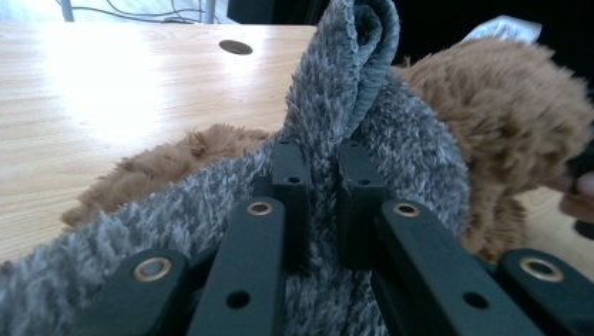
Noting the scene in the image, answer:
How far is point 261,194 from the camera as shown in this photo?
89 millimetres

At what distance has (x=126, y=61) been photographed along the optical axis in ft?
1.139

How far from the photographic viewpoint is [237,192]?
103 millimetres

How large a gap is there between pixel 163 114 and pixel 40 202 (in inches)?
5.06

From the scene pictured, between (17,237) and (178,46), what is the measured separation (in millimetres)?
311

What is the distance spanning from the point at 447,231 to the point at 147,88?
329 millimetres

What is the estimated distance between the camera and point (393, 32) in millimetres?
121

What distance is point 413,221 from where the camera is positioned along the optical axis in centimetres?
7.2

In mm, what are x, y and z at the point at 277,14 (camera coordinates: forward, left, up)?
(1742, 113, 865)

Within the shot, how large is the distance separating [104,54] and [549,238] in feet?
1.687

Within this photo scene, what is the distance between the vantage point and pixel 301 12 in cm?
161.5

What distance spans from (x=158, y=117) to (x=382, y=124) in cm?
23.5

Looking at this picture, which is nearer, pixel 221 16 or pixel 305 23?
pixel 305 23

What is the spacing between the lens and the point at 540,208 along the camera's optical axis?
34.7 cm

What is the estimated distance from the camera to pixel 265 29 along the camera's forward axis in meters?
0.550

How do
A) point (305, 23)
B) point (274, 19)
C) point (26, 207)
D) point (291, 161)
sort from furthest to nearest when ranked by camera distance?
point (274, 19)
point (305, 23)
point (26, 207)
point (291, 161)

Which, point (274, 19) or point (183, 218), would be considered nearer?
point (183, 218)

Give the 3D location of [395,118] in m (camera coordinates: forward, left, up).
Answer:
(0.127, -0.040, 0.020)

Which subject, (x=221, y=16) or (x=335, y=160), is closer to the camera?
(x=335, y=160)

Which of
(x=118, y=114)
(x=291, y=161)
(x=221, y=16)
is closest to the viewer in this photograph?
(x=291, y=161)

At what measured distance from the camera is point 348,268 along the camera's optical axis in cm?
8.9

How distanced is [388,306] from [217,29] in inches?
20.28

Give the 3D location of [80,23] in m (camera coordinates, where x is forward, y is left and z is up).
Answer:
(0.386, 0.273, 0.182)
